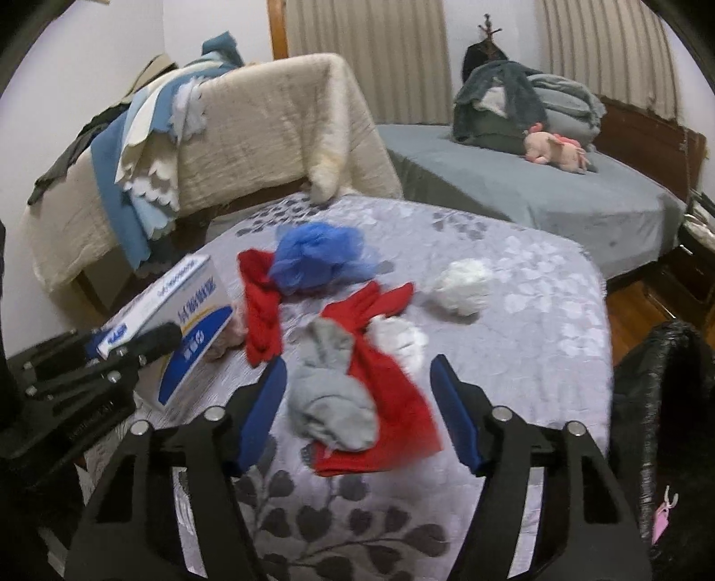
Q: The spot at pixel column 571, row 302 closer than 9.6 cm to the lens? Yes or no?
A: no
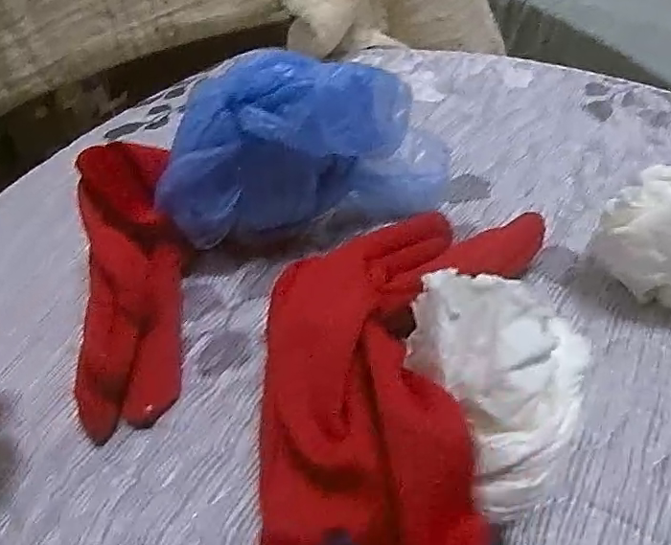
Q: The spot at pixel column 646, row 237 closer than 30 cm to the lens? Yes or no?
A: yes
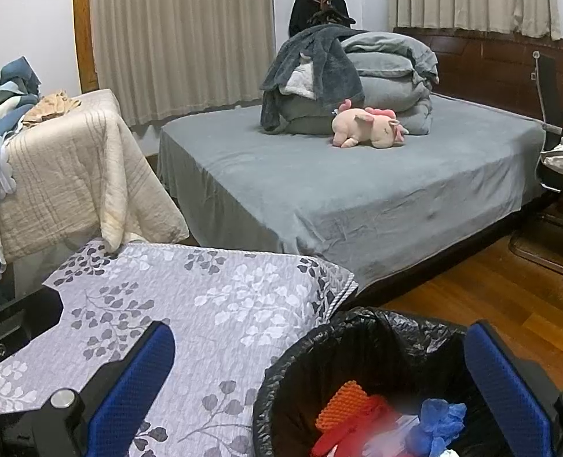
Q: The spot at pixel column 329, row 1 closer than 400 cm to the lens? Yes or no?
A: yes
